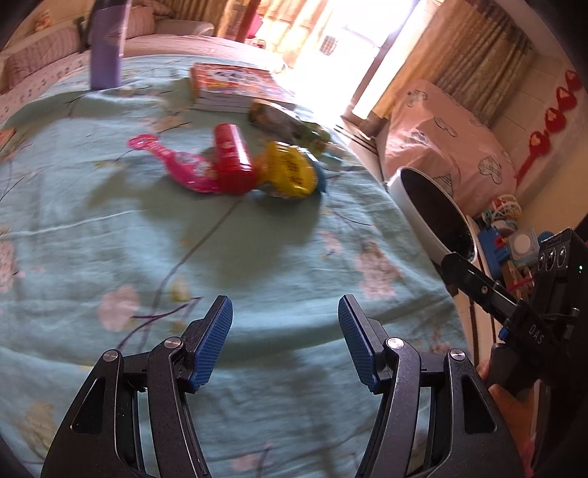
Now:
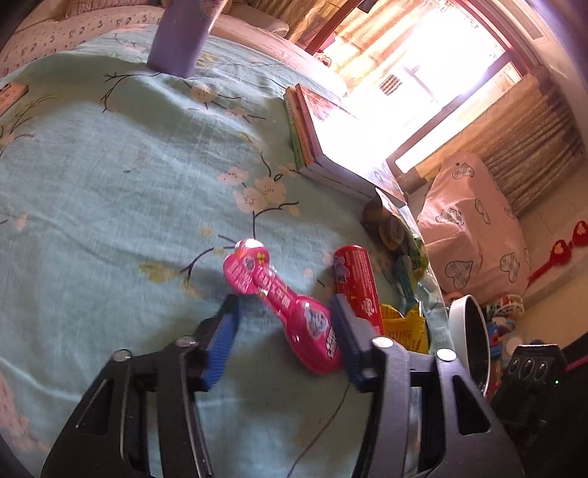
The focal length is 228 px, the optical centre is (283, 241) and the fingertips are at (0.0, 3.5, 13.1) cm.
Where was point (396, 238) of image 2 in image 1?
[276, 121]
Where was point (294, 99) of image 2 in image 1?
[192, 73]
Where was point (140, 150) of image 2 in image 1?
[93, 127]
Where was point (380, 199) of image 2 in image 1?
[258, 103]
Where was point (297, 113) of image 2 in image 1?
[193, 80]
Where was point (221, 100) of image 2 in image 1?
[140, 91]
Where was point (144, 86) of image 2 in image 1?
[90, 99]
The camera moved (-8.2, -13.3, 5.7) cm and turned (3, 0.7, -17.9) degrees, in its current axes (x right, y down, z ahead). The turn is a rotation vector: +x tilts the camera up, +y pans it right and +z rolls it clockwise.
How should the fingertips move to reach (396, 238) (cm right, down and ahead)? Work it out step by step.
Match in image 1: (276, 121)
Lens distortion: too large to triangulate
Depth by eye ~ 21.4 cm
Right of the camera ~ 11.7 cm
Down from the camera ~ -0.4 cm
Offset = (right, down, depth) - fingertips = (11.7, -0.4, 21.4) - (0.0, 3.5, 13.1) = (11.7, -3.9, 8.3) cm
Is that point where the fingertips would close? no
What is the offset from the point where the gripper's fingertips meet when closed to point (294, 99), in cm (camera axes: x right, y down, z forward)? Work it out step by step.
Match in image 1: (192, 73)
Lens distortion: too large to triangulate
Depth by eye ~ 25.4 cm
Right of the camera ~ 1.5 cm
Down from the camera ~ -18.5 cm
Offset = (right, down, depth) - fingertips = (1.5, -18.5, 25.4) - (0.0, 3.5, 13.1) = (1.5, -22.0, 12.3) cm
Is that point where the fingertips would close? no
